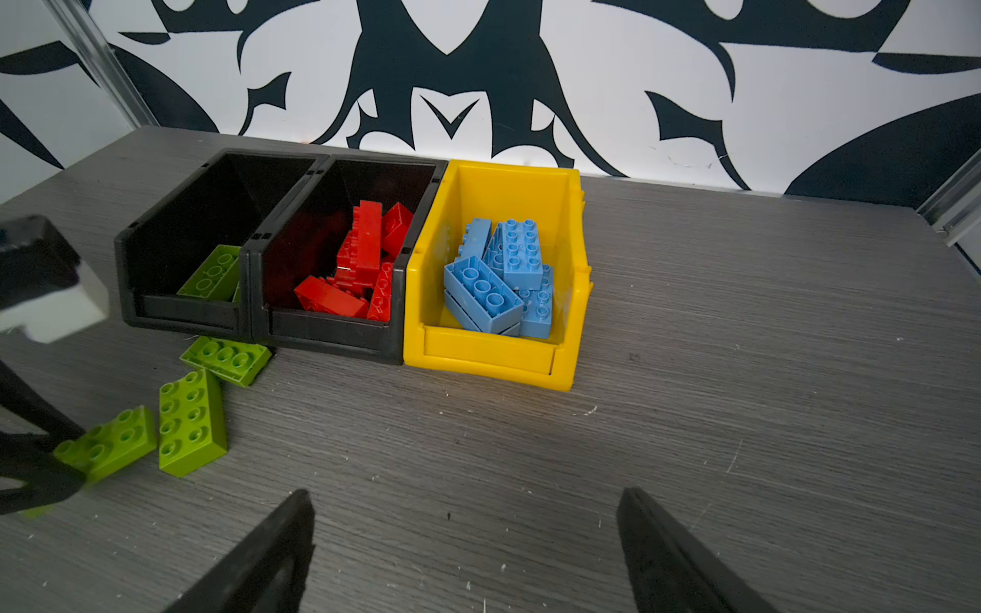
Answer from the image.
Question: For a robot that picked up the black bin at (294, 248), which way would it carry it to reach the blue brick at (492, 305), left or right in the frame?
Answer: right

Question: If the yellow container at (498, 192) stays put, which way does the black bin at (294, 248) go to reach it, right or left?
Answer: right

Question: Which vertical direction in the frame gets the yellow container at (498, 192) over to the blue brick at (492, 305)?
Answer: down

